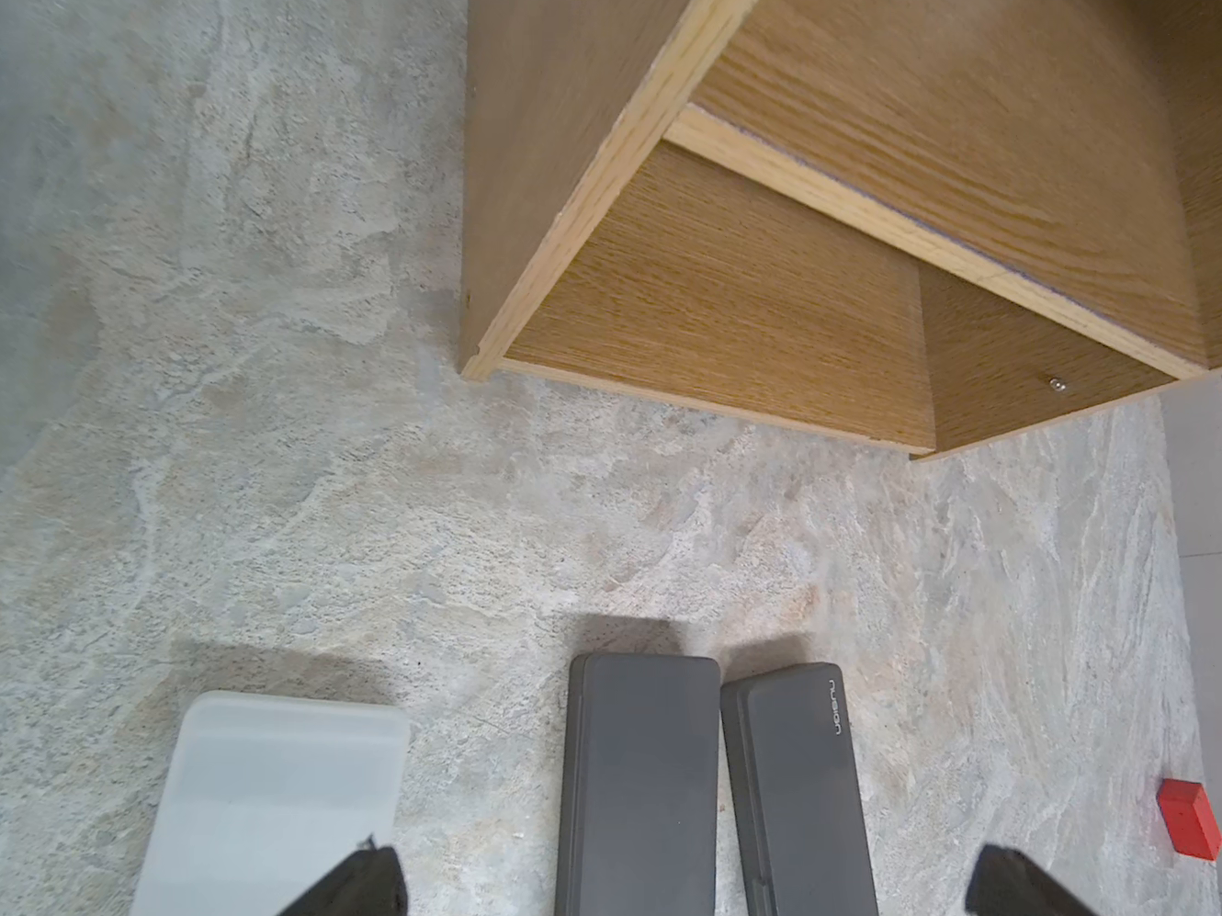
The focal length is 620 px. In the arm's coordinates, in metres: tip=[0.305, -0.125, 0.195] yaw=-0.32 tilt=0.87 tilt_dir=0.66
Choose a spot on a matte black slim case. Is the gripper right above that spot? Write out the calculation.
Matte black slim case: at (785, 713)
Spot straight below the gripper: (439, 737)
Error right in the image ≈ 0.158 m
Error up in the image ≈ 0.003 m
Image right, in the arm's axes = (cos(yaw), sin(yaw)) = (cos(-0.32), sin(-0.32)) = (0.949, -0.315)
Image up, in the arm's axes = (-sin(yaw), cos(yaw)) = (0.315, 0.949)
Move = error right × image right + error up × image up = 0.158 × (0.949, -0.315) + 0.003 × (0.315, 0.949) = (0.151, -0.047) m
New position = tip + move = (0.305, -0.125) + (0.151, -0.047) = (0.456, -0.172) m
Distance to move = √(0.151² + (-0.047)²) = 0.158 m
Lined up (within 0.02 m)? 0.158 ≥ 0.02, so no
